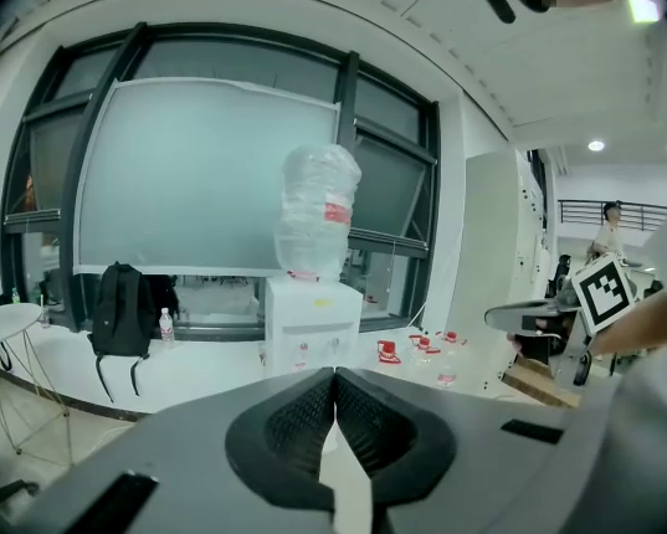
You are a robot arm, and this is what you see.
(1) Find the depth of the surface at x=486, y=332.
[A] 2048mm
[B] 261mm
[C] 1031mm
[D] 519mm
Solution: C
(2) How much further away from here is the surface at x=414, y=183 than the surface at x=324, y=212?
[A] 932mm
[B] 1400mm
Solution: A
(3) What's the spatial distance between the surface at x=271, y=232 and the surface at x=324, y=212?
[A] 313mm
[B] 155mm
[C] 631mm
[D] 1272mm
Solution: C
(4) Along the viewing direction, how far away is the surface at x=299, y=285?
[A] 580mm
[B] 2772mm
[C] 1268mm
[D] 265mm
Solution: A
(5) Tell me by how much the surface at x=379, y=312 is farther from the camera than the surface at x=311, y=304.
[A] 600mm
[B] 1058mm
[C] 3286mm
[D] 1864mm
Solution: B
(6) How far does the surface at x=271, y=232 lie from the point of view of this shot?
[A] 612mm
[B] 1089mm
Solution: B
